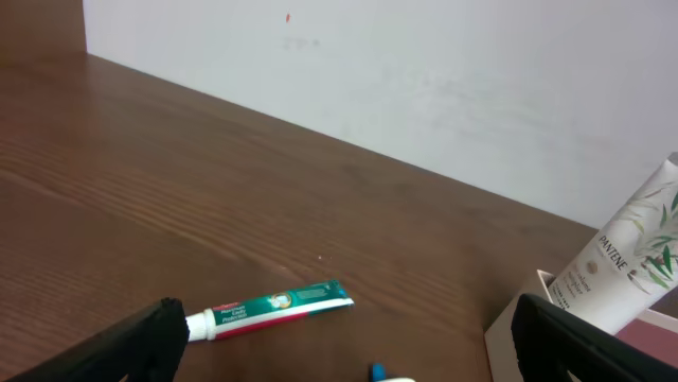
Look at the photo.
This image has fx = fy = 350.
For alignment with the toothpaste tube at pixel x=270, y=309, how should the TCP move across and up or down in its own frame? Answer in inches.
Left by 2.2 inches, then down by 5.0 inches.
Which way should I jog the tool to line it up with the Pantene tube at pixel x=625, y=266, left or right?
Right.
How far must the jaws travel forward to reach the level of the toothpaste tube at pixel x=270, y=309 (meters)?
About 0.129 meters.
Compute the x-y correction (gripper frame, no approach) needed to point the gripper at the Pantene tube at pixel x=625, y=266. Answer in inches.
Right by 7.1 inches, then down by 2.6 inches.
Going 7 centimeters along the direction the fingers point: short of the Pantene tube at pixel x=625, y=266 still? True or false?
True.
